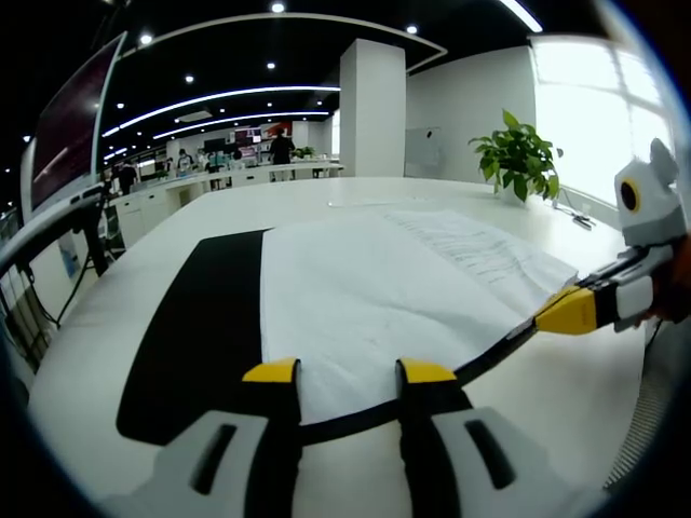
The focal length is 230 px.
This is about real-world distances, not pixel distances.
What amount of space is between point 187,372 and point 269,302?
89 millimetres

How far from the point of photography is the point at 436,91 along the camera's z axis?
8.727ft

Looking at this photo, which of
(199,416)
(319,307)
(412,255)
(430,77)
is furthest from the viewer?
(430,77)

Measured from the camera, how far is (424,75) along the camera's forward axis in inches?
109.29

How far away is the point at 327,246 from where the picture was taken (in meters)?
0.272

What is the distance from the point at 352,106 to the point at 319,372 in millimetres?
3055

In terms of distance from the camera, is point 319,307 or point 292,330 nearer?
point 292,330

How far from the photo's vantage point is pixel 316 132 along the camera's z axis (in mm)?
5933

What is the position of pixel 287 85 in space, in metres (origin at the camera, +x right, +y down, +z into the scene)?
(-1.314, -3.772, 3.778)

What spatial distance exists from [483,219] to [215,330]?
503 millimetres

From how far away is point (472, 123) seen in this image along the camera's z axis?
2257 millimetres

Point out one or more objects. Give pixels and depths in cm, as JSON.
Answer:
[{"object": "green plant", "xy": [518, 162], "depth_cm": 58.6}]

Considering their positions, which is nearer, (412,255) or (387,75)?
(412,255)

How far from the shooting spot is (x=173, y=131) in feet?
14.257

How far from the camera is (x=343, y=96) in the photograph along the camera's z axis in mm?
2597

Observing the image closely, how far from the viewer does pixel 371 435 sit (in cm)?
8.3

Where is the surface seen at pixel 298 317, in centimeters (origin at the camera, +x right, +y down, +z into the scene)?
(-3.6, 4.3, 15.9)

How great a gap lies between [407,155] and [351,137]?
1254mm
